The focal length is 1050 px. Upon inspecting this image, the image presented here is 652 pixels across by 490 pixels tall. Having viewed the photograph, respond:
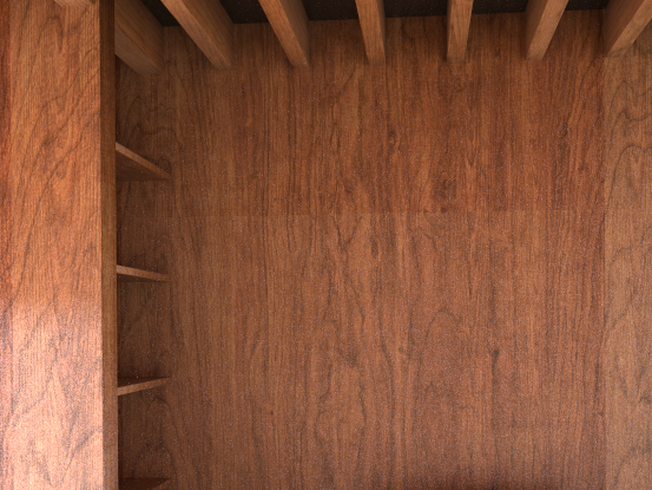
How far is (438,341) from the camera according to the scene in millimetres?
3790

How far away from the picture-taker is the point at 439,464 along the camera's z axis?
3756 mm

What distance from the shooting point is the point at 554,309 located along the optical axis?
148 inches

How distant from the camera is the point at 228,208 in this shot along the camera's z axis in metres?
3.90

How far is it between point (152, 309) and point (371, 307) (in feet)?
2.69

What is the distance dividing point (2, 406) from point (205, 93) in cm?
145

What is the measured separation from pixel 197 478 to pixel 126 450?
290 millimetres

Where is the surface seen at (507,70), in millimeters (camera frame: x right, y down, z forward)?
(651, -623, 3841)

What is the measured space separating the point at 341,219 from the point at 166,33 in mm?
956

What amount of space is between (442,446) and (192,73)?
1.66 metres

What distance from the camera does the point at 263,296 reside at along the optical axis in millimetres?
3861

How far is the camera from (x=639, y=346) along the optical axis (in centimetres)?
372

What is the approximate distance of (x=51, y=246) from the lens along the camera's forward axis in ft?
10.1

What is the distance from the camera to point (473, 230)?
3809 millimetres

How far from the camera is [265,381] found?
12.6ft

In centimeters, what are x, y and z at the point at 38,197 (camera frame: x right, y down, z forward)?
(-85, -14, 310)

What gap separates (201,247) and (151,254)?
19 centimetres

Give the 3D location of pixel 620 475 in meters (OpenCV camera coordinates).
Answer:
(1.05, 0.82, 3.69)
